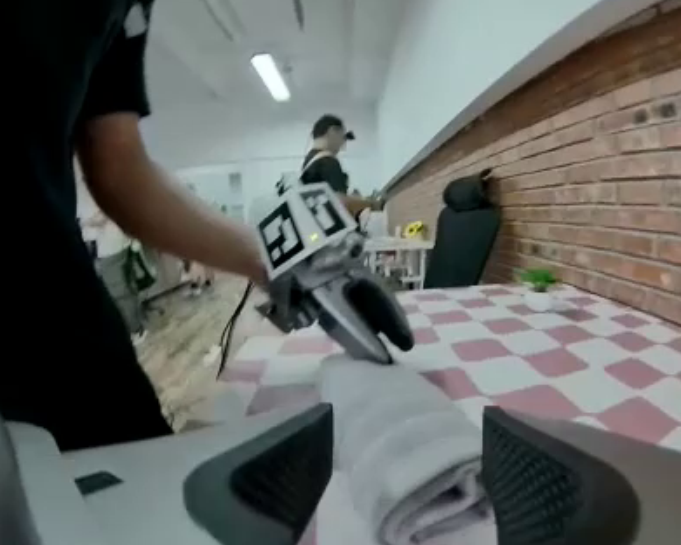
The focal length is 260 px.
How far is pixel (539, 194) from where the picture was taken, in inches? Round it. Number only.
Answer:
27
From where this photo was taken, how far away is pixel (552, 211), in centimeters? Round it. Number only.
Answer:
63
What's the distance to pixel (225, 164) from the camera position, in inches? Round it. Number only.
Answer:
178
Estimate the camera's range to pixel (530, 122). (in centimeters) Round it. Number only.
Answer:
68
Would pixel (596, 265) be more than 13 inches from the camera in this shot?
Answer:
Yep.
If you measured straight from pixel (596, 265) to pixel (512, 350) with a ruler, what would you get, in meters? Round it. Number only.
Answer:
0.45
